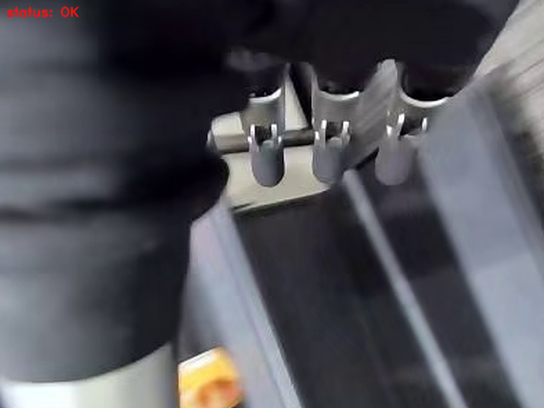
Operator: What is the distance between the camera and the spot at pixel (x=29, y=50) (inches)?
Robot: about 1.8 in
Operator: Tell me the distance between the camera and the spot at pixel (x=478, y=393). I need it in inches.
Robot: about 23.1 in
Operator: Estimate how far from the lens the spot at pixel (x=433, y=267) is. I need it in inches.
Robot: about 24.3 in
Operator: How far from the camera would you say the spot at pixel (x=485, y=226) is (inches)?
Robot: about 22.2 in
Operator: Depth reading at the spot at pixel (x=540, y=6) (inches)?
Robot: about 23.7 in
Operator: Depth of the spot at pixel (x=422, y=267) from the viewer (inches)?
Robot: about 24.9 in
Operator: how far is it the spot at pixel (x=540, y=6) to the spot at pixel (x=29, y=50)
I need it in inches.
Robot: about 28.2 in
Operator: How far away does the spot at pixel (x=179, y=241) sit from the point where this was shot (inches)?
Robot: about 2.5 in
